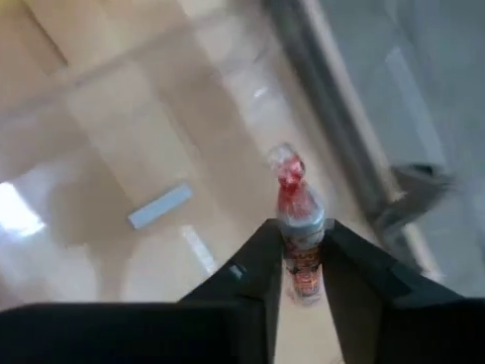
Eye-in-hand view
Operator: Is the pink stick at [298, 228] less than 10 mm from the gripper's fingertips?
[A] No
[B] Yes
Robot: A
